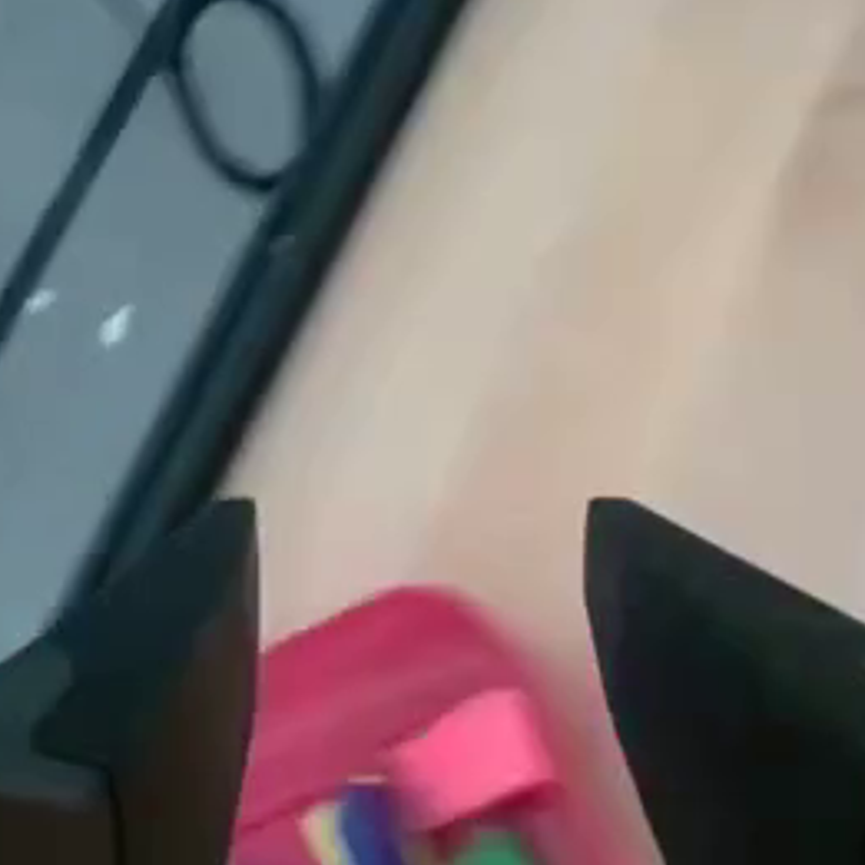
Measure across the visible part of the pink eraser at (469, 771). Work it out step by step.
True span ≈ 2.1 cm
Edge pixels: (446, 714), (485, 809)
Span in pixels = sqrt((485 - 446)^2 + (809 - 714)^2) = 103 px
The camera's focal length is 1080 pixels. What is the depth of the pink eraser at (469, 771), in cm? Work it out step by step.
Depth = focal length * true span / span in pixels = 1080 * 2.1 / 103 = 22.0 cm
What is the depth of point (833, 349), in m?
0.248
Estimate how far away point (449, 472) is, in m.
0.281
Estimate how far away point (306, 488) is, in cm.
29.9
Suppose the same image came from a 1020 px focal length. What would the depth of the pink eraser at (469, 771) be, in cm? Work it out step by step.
Depth = focal length * true span / span in pixels = 1020 * 2.1 / 103 = 20.8 cm
